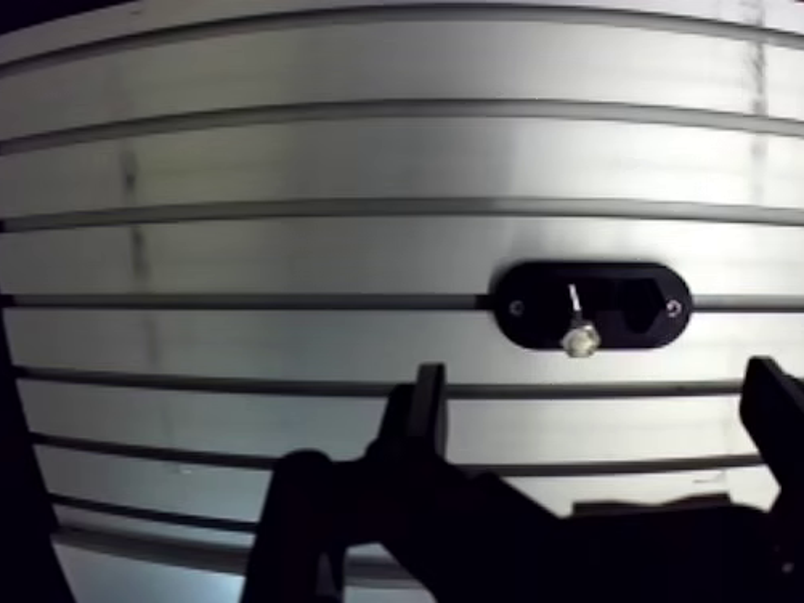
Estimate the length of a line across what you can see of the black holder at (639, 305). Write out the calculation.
Actual size ~ 10.7 cm
Edge pixels: (488, 309), (692, 309)
Size in the image = 692 - 488 = 204 px
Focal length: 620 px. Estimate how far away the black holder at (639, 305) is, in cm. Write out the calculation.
Depth = focal length * actual size / size in the image = 620 * 10.7 / 204 = 32.5 cm
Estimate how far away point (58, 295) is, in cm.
32.0
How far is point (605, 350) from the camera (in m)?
0.313
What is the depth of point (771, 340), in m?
0.330
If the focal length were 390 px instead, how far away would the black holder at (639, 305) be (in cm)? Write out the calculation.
Depth = focal length * actual size / size in the image = 390 * 10.7 / 204 = 20.5 cm
